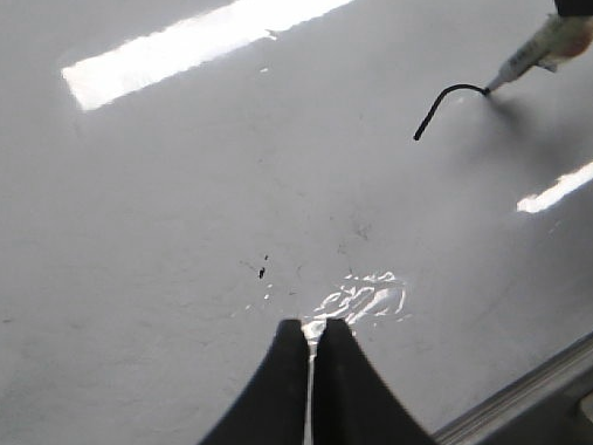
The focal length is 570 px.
If I'm looking through this camera, how far away is the marker at (532, 55)?
35.5cm
How far is the board at (172, 233) from where the picture was taken?
32.2cm
Depth estimate for the surface at (269, 40), please.
35.7cm
